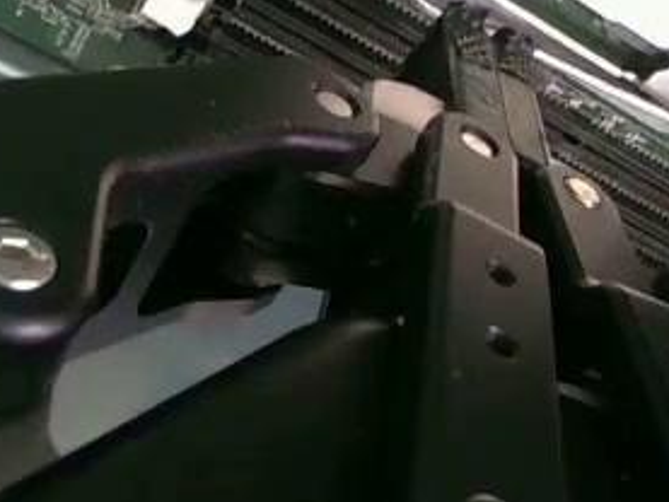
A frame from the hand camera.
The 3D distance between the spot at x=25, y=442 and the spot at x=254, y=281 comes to 4.0 centimetres.
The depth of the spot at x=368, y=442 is 7.7 centimetres.
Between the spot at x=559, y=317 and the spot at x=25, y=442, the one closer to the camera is the spot at x=25, y=442.
